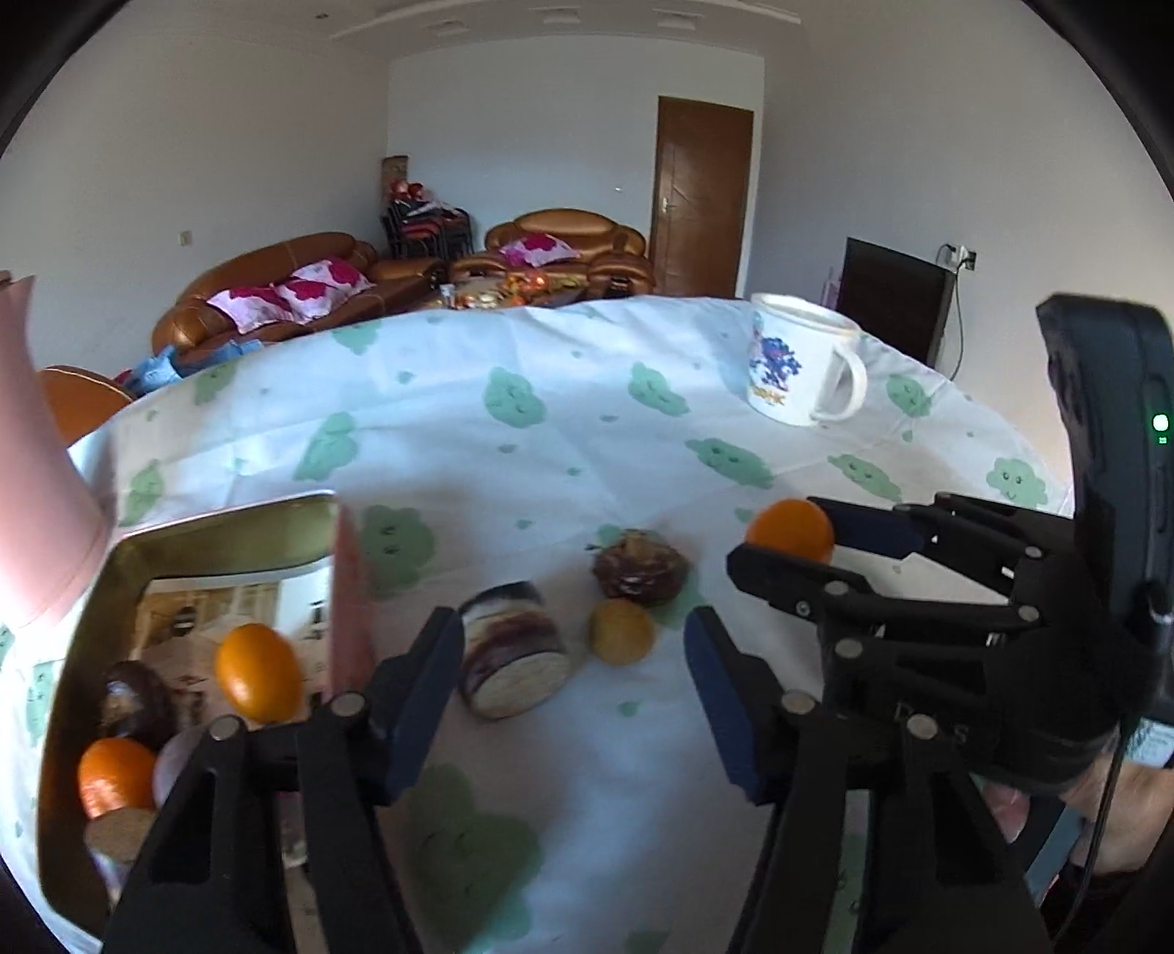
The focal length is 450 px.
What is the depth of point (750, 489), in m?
0.265
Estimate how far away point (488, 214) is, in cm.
349.8
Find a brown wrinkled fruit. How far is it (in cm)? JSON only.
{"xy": [642, 571], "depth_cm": 18.5}
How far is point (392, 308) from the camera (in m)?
2.485
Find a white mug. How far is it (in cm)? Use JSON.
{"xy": [800, 349], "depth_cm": 30.5}
